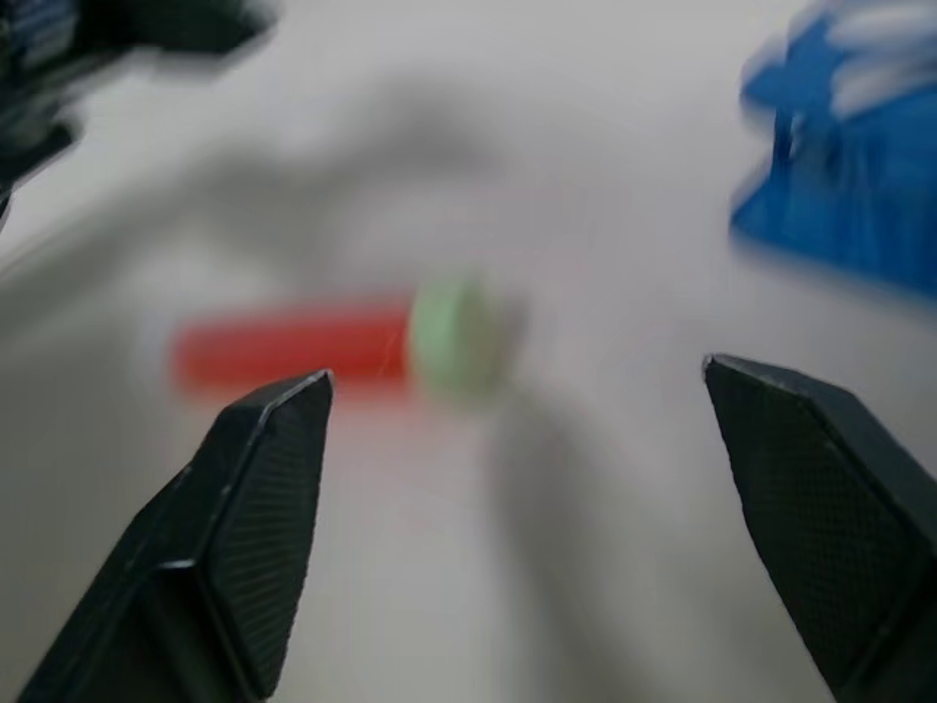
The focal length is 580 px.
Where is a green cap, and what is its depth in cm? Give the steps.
Pixel: (454, 344)
Opposite edges: (453, 281), (453, 396)
Span in pixels = 396 - 281 = 115 px
True span ~ 3.0 cm
Distance = focal length * true span / span in pixels = 580 * 3.0 / 115 = 15.1 cm
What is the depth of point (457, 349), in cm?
14.6
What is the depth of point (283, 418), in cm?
7.7
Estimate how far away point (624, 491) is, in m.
0.124
